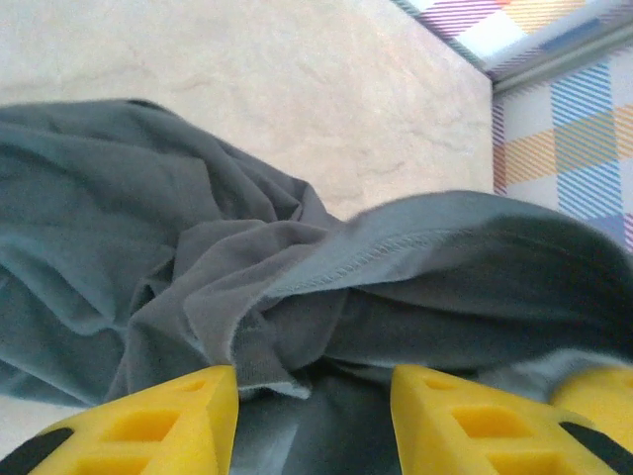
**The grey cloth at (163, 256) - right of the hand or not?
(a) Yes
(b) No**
b

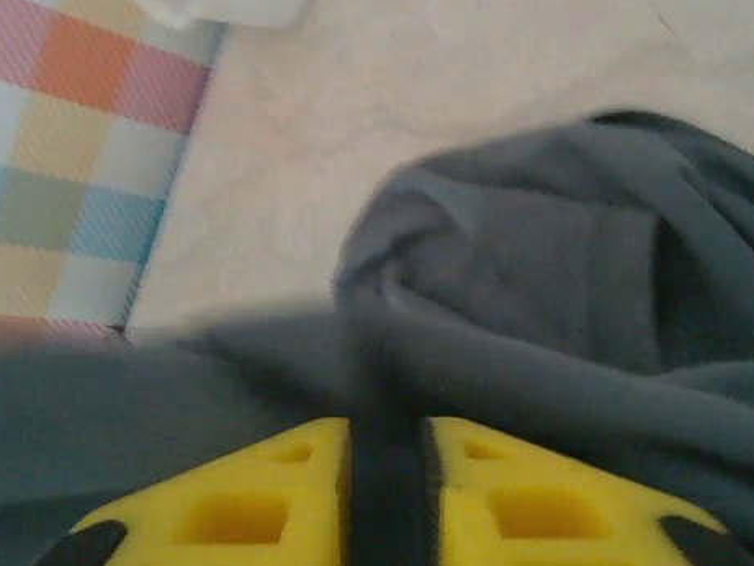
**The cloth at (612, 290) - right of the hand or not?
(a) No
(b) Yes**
b

